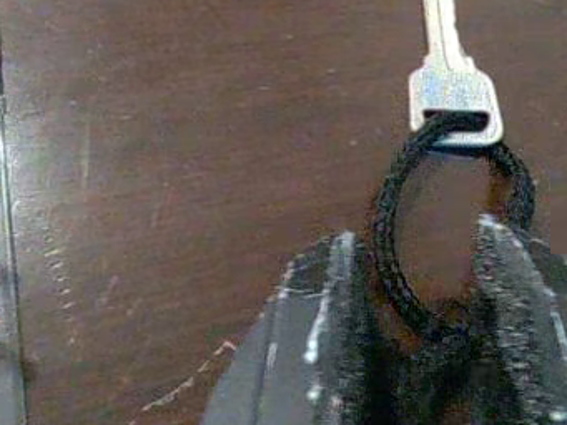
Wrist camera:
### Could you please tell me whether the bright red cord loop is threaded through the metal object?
A cord loop is threaded through it, but the cord is black rather than bright red.

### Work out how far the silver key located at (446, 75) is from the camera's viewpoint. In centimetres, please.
13.6

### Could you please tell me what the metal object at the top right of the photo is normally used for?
It is a key, which is normally used to open or close a lock.

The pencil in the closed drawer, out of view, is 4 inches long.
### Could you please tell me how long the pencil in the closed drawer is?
The pencil in the closed drawer is 4 inches long.

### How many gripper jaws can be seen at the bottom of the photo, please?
Two gripper jaws

